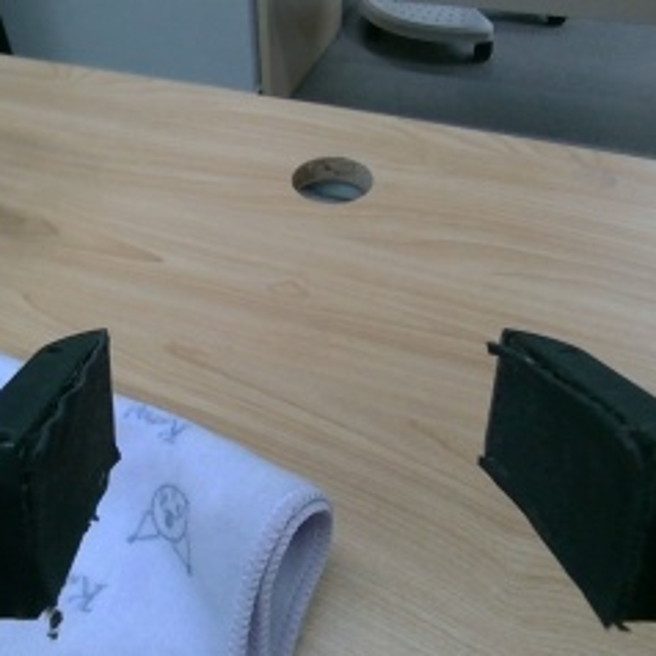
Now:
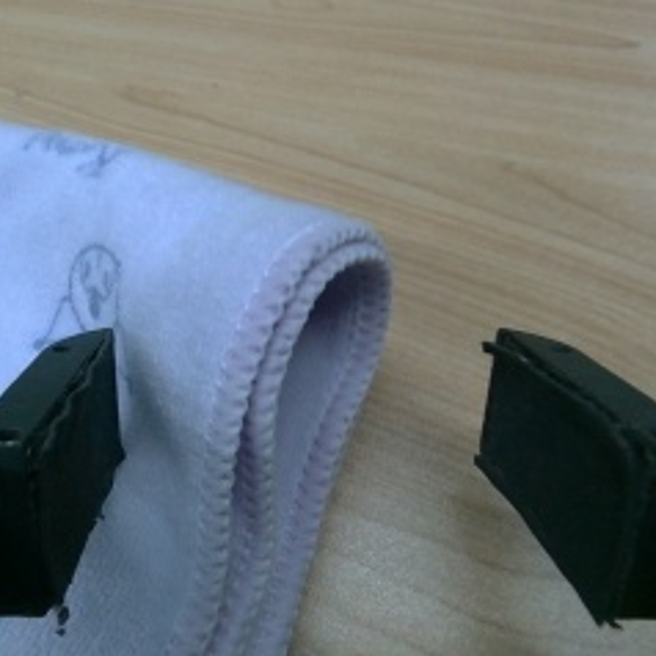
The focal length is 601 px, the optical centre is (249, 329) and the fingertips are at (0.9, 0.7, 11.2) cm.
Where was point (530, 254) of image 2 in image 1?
[422, 485]
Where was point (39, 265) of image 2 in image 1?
[133, 490]
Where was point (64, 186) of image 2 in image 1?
[150, 444]
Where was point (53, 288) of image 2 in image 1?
[141, 504]
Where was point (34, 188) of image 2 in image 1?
[131, 441]
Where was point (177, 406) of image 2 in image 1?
[220, 586]
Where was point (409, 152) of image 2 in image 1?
[353, 408]
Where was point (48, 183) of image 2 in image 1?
[139, 440]
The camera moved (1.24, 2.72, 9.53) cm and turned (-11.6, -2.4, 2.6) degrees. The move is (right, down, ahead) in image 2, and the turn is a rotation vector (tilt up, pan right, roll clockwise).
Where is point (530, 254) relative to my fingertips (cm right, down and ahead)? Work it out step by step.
Match in image 1: (422, 485)
Lens distortion: small
Without the rotation = (422, 485) rotated by (11.6, 2.4, -2.6) degrees = (448, 353)
Shift in y = 353 - 254 = 99 px
Pixels from centre = 353 - 329 = 24 px
Depth = (focal length × move down - pixels from centre × move ahead) / shift = (601 × 2.72 - 24 × 9.53) / 99 = (1634.72 - 228.72) / 99 = 1406 / 99 = 14.2 cm
Right of the camera = (x - centre x) × depth / focal length = (530 - 249) × 14.2 / 601 = 6.6 cm
Down from the camera = (y - centre y) × depth / focal length = (254 - 329) × 14.2 / 601 = -1.8 cm
Offset = (right, down, depth) - fingertips = (6.6, -1.8, 14.2) - (0.9, 0.7, 11.2) = (5.7, -2.5, 3.0) cm
Would the fingertips close on that exact spot? no
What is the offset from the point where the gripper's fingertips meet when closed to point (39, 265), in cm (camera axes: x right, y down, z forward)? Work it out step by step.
Match in image 1: (133, 490)
Lens distortion: small
Without the rotation = (133, 490) rotated by (11.6, 2.4, -2.6) degrees = (167, 368)
Shift in x = 167 - 39 = 128 px
Pixels from centre = 167 - 249 = -82 px
Depth = (focal length × move right - pixels from centre × move ahead) / shift = (601 × 1.24 - (-82) × 9.53) / 128 = (745.24 - (-781.46)) / 128 = 1526.7 / 128 = 11.9 cm
Right of the camera = (x - centre x) × depth / focal length = (39 - 249) × 11.9 / 601 = -4.2 cm
Down from the camera = (y - centre y) × depth / focal length = (265 - 329) × 11.9 / 601 = -1.3 cm
Offset = (right, down, depth) - fingertips = (-4.2, -1.3, 11.9) - (0.9, 0.7, 11.2) = (-5.1, -2.0, 0.7) cm
Would the fingertips close on that exact spot? no
